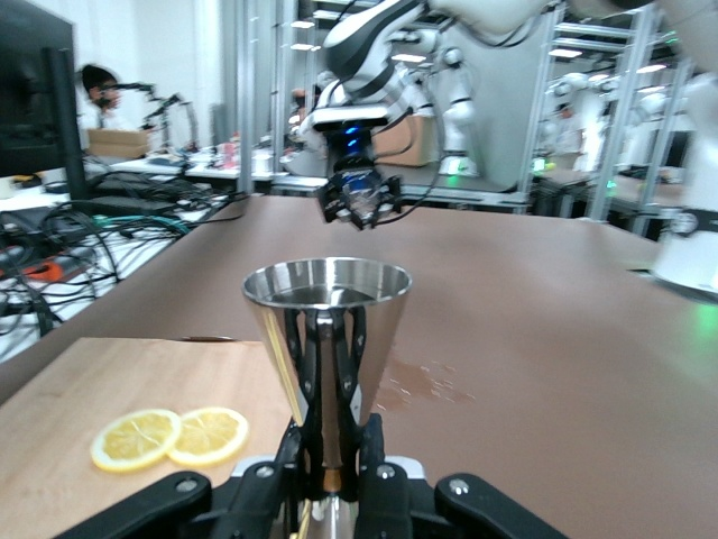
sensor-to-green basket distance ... not in this picture
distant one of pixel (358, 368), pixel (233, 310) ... pixel (233, 310)
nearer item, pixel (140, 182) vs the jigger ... the jigger
